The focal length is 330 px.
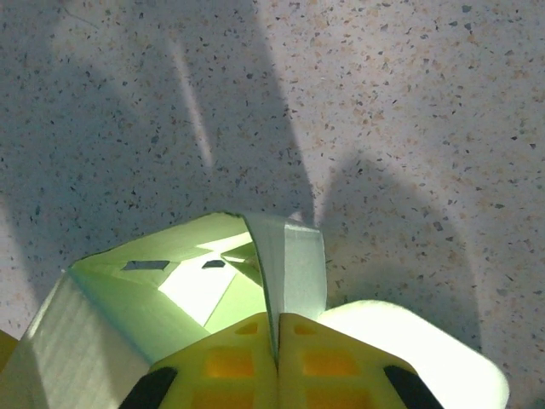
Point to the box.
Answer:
[294, 256]

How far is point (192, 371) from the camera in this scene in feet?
0.203

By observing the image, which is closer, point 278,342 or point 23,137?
point 278,342

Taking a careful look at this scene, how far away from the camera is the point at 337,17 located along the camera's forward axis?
17.0cm

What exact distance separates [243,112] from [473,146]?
11.4 centimetres

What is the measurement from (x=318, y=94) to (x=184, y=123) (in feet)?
0.242

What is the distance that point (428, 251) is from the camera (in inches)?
6.19

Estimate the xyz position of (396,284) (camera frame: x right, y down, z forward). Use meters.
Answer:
(0.059, 0.036, 0.159)

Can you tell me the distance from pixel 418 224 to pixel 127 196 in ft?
0.508

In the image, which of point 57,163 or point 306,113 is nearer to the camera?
point 306,113

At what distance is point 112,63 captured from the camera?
193mm

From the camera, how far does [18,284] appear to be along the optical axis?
0.648ft

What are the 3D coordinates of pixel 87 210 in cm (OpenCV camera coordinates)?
(-10.8, 0.2, 19.1)

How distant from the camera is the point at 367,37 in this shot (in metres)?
0.167

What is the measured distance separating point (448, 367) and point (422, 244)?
0.177 feet

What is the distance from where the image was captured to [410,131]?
16.1cm

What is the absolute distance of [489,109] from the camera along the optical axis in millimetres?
155

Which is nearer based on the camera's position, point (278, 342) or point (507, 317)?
point (278, 342)
